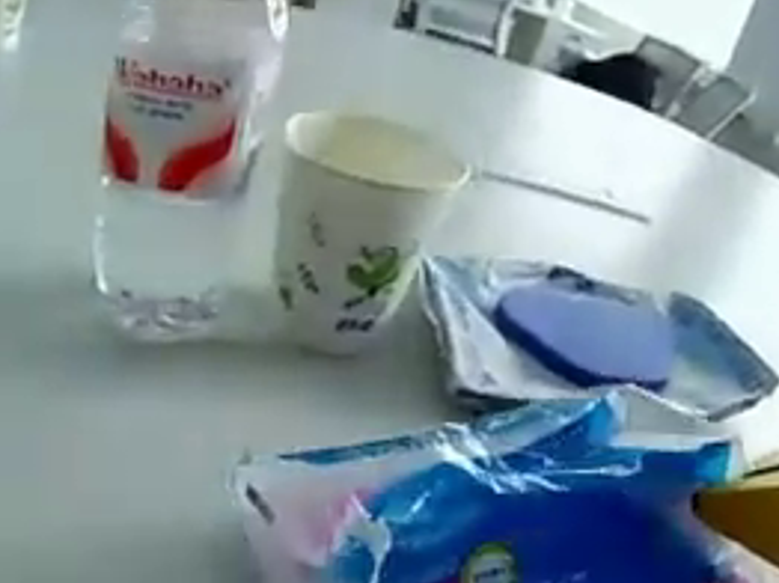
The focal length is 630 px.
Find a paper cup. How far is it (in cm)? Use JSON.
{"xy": [370, 185], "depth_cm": 19.6}
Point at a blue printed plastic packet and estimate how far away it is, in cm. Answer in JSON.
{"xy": [527, 530], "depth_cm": 14.2}
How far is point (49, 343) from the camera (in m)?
0.219
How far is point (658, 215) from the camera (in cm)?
52.9
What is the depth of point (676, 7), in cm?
272.7
